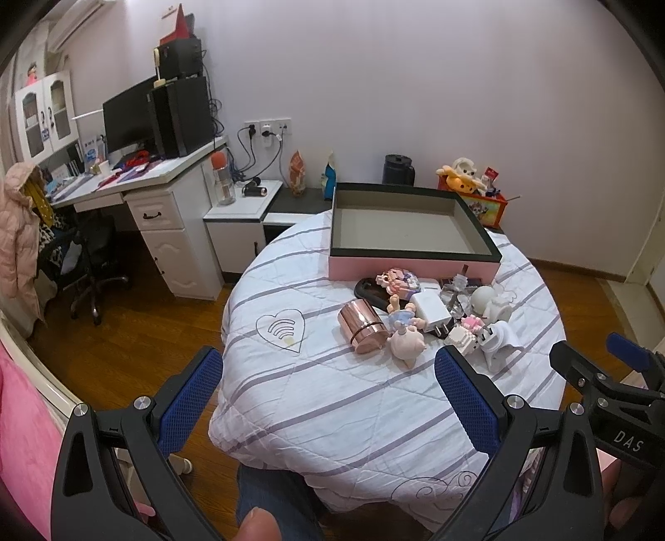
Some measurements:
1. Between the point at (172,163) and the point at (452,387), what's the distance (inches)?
Roughly 46.3 in.
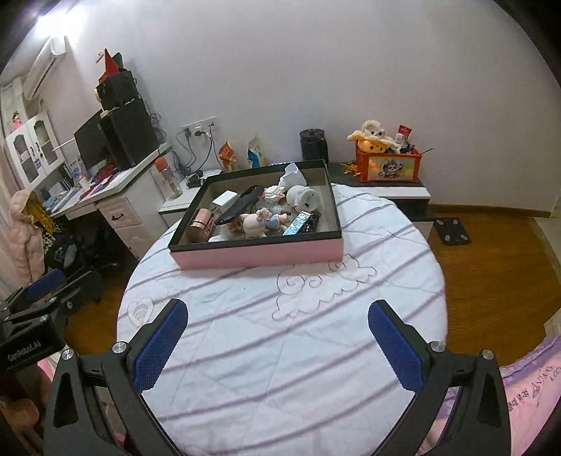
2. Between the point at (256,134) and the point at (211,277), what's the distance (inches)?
Roughly 41.2 in.
